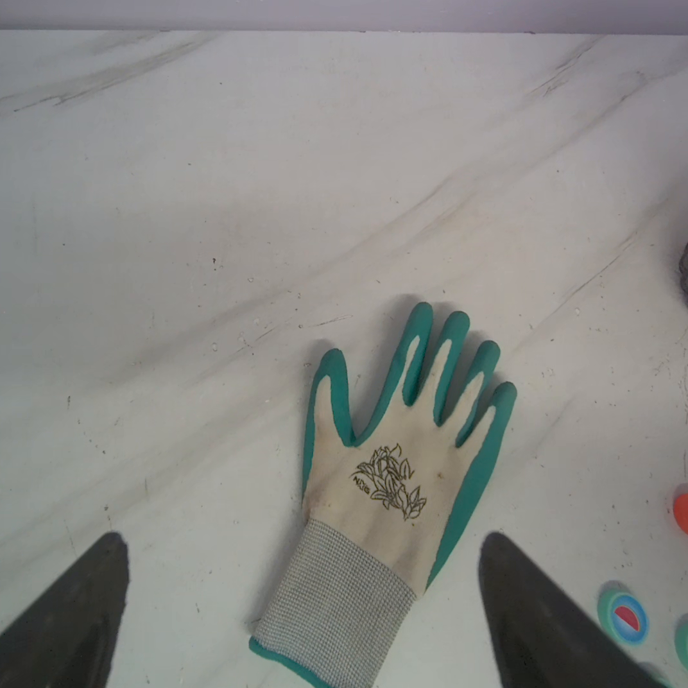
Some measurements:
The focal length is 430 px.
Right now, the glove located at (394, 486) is 18.6 cm from the gripper tips.
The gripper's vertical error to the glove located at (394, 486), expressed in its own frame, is 12.1 cm down.
